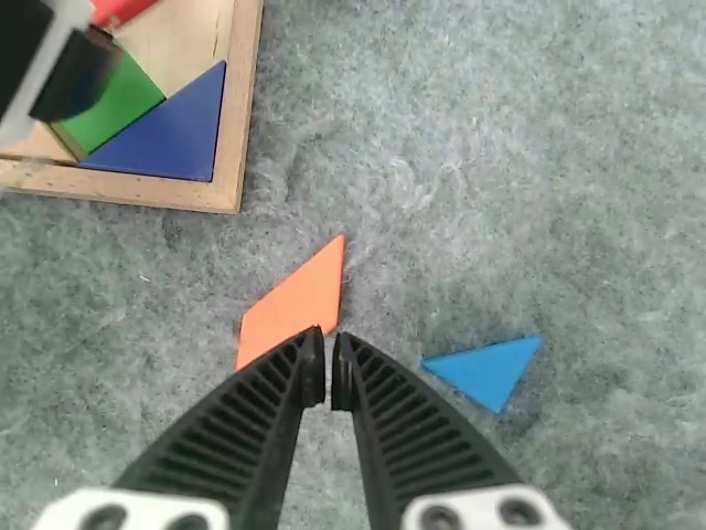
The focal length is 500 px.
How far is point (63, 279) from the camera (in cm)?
18.5
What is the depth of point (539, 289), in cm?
20.5
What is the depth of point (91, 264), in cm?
18.7
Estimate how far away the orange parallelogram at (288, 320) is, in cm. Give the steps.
Actual size ≈ 5.0 cm
Endpoints: (236, 364), (342, 276)
Size in pixels = √((342 − 236)² + (364 − 276)²) = 138 px
Depth = focal length × actual size ÷ size in pixels = 500 × 5.0 ÷ 138 = 18.1 cm
